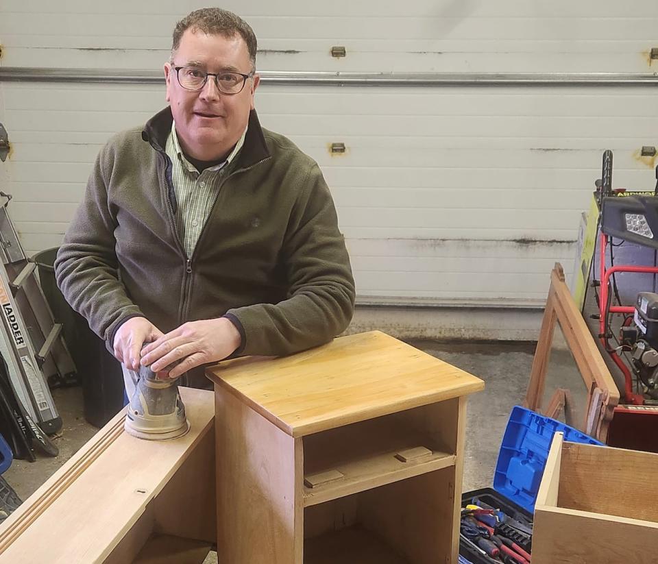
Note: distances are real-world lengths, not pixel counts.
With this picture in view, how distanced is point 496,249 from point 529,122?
2.53 feet

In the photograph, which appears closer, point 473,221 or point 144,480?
point 144,480

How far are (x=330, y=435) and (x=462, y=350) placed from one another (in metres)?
2.77

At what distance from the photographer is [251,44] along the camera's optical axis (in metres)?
1.67

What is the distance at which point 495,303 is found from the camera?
14.1ft

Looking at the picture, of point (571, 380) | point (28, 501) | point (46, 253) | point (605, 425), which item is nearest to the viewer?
point (28, 501)

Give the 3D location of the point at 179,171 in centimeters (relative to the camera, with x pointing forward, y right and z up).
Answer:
(174, -38, 28)

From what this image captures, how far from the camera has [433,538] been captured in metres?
1.67

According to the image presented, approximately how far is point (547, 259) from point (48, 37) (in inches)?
124

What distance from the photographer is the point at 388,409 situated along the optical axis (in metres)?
1.37

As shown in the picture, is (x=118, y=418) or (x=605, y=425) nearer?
(x=118, y=418)

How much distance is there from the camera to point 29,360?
3.18m

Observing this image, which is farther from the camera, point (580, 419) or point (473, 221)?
point (473, 221)

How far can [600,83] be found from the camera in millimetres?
3918

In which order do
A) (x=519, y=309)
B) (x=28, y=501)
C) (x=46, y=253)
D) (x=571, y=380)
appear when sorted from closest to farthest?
1. (x=28, y=501)
2. (x=571, y=380)
3. (x=46, y=253)
4. (x=519, y=309)

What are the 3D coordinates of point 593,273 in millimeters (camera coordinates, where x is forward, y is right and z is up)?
(2742, 1049, 35)

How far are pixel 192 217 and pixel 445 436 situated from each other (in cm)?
81

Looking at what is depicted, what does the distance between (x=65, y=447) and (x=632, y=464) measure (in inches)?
93.6

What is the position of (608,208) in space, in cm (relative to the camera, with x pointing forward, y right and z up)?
(244, 99, 26)

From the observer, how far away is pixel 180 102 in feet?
5.42

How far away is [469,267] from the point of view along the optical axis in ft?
13.9

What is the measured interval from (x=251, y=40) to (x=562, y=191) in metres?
2.89

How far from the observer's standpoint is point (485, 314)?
172 inches
